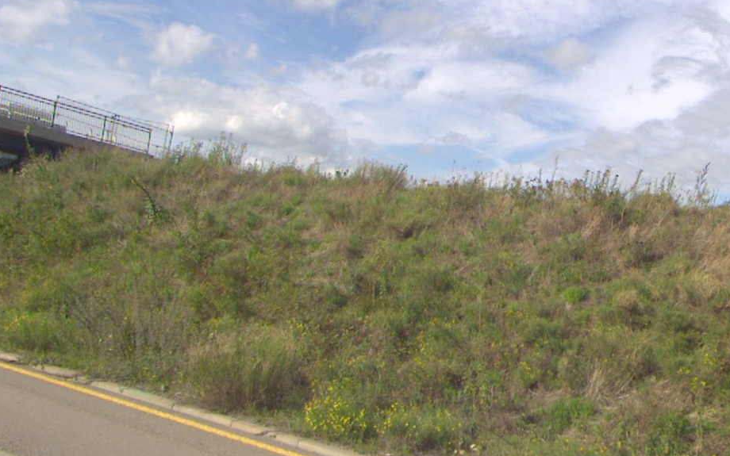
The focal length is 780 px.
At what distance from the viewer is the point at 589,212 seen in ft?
48.8

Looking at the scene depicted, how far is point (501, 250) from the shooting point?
577 inches

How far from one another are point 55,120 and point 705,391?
3936 cm

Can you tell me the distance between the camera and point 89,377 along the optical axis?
10139 millimetres

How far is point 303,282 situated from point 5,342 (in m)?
5.08

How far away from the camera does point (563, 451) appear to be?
22.2 feet

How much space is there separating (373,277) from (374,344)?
111 cm

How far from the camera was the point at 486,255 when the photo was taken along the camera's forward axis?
46.5ft

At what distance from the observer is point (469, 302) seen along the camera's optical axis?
12.9 meters

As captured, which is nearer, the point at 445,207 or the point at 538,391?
the point at 538,391

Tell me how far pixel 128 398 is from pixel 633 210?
9.93 m

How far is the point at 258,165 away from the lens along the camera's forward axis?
2776cm

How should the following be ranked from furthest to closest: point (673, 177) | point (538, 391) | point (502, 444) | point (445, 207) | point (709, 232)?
point (445, 207) → point (673, 177) → point (709, 232) → point (538, 391) → point (502, 444)

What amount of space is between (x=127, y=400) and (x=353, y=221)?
29.3 feet

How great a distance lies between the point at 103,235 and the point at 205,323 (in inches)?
362

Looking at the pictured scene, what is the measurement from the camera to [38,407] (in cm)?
837

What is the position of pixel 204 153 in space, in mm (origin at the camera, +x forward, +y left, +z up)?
(27137, 4980, 2252)

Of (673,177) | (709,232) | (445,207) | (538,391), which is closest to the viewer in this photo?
(538,391)

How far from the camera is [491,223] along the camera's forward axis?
53.2 ft

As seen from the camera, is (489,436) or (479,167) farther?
(479,167)

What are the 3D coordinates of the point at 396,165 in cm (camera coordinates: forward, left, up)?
(2045, -86, 153)

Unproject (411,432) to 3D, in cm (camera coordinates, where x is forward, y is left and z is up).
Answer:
(737, -44, -186)
